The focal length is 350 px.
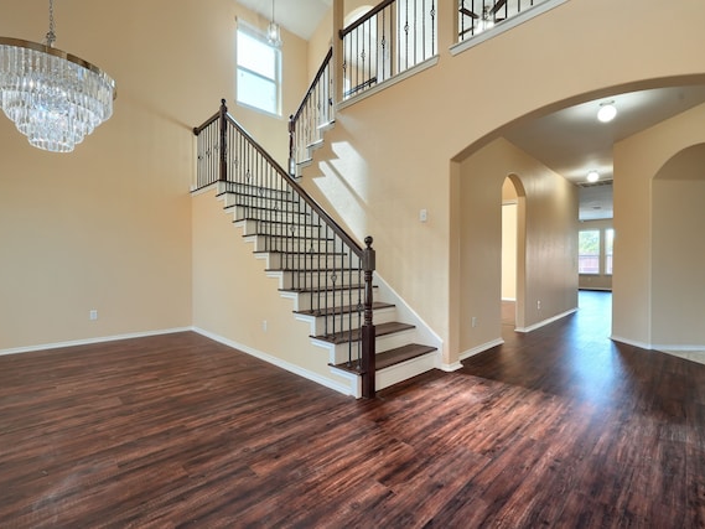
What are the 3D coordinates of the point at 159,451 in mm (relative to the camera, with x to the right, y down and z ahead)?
(-1191, 1150, 2109)

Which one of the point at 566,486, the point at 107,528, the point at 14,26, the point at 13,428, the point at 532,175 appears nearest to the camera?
the point at 107,528

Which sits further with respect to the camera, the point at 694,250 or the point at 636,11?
the point at 694,250

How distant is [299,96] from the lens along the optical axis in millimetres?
7442

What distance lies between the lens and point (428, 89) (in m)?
3.78

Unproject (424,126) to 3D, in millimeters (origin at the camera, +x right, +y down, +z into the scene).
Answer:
(783, -1508, 3820)

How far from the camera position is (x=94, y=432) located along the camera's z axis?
232 cm

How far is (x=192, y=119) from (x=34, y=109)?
3388 millimetres

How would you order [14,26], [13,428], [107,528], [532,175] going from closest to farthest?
1. [107,528]
2. [13,428]
3. [14,26]
4. [532,175]

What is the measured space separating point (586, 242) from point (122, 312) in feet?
48.9

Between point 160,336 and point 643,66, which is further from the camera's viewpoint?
point 160,336

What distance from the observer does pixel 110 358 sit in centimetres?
397

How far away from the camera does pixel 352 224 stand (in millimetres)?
4731

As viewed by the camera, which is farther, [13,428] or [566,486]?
[13,428]

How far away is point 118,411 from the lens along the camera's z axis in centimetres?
263

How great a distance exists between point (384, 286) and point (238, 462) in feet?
8.86

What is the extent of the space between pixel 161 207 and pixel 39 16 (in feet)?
8.60

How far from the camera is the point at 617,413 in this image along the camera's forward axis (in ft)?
8.97

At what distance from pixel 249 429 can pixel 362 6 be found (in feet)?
23.3

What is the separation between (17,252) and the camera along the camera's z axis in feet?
13.6

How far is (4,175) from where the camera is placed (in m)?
4.05

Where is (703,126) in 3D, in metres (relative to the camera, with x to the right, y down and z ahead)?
(3.84, -1.51, 3.88)

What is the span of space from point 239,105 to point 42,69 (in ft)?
13.9
